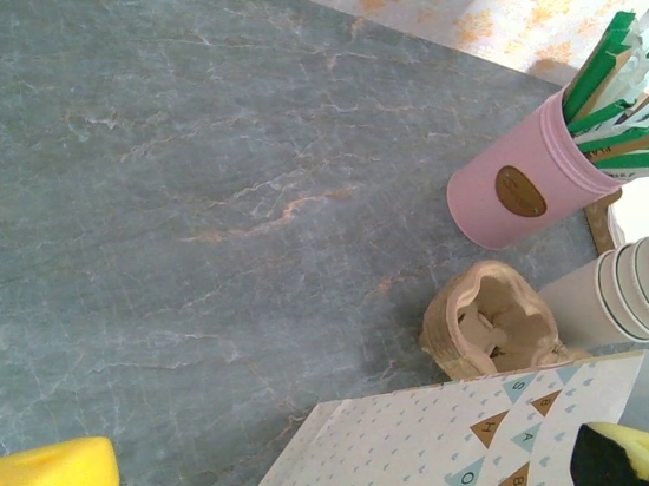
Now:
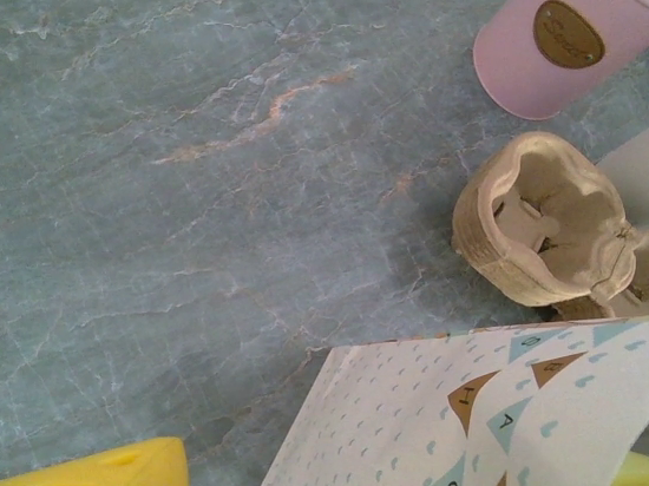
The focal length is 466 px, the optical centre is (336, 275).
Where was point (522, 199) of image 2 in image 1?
[479, 312]
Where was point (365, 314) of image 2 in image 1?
[342, 393]
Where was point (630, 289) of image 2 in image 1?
hidden
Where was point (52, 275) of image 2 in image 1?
[80, 322]
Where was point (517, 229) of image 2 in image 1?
[474, 336]
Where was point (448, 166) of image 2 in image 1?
[421, 277]
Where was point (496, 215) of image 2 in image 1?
[459, 322]
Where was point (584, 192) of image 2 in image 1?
[528, 313]
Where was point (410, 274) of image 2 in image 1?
[382, 363]
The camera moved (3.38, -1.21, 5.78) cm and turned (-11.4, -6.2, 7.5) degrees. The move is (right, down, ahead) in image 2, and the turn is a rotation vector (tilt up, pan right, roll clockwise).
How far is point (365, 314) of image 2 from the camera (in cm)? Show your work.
In image 1: (342, 393)
Lens distortion: small
Without the rotation = (342, 393) rotated by (11.4, 6.2, -7.5) degrees = (401, 294)
Disparity in x = 401 - 365 = 36 px
Pixels from centre = 401 - 336 = 65 px
Depth = (focal length * move right - pixels from centre * move ahead) / disparity = (466 * 3.38 - 65 * 5.78) / 36 = (1575.08 - 375.7) / 36 = 1199.38 / 36 = 33.3 cm
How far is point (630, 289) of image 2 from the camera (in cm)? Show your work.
In image 1: hidden, so can't triangulate
Depth: about 36.5 cm
